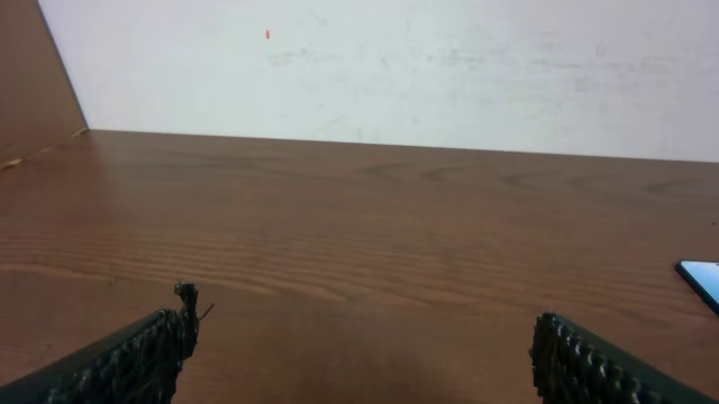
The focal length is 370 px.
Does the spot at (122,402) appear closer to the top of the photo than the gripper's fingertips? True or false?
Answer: false
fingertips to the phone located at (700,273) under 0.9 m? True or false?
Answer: true
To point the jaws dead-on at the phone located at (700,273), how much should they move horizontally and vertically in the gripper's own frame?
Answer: 0.325 m right and 0.142 m down
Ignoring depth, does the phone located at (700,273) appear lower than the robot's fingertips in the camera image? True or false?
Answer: false
